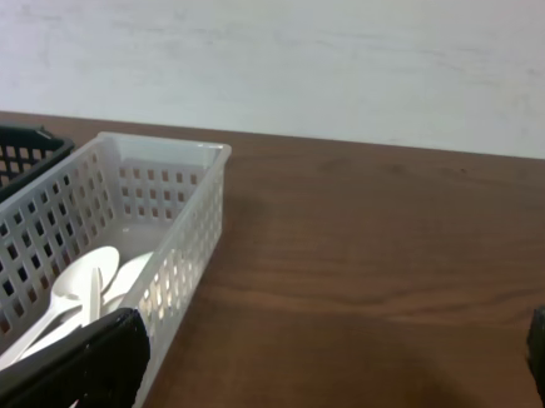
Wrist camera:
How far is it from the fingertips to the white basket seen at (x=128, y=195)? In m, please.
=> Roughly 0.345 metres
How far is it from the fingertips to the spoon seen at (x=73, y=283)? In m, please.
=> Roughly 0.290 metres
